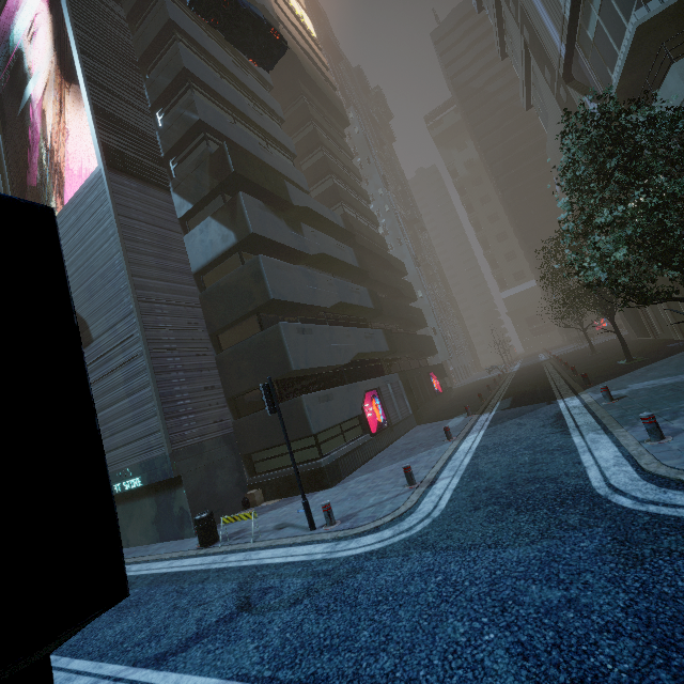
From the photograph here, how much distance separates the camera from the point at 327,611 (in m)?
4.96

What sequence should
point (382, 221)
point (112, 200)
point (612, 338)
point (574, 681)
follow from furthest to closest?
point (382, 221) → point (612, 338) → point (112, 200) → point (574, 681)

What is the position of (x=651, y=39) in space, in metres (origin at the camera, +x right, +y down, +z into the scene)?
(11.52, -11.28, 12.73)

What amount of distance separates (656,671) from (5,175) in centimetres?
2928

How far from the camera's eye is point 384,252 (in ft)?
104

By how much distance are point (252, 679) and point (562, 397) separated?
1560cm

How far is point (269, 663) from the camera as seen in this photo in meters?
4.29

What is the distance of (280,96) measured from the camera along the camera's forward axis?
33.7 m

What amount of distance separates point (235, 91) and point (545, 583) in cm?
2484

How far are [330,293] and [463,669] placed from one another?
52.5ft

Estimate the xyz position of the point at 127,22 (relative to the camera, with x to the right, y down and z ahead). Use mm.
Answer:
(-11689, -17403, 18656)

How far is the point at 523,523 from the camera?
5609mm

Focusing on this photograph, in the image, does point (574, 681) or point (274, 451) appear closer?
point (574, 681)

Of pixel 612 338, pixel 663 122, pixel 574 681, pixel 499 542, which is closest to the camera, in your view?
pixel 574 681

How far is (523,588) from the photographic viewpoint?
4.11 m

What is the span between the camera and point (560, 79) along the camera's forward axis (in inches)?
846

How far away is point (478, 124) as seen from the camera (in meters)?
68.4

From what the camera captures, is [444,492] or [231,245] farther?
[231,245]

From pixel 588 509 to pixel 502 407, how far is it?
516 inches

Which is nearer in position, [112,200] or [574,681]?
[574,681]

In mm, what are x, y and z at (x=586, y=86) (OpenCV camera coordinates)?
(14103, -14782, 19750)

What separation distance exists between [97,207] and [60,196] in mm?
10920

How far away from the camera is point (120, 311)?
44.5 feet
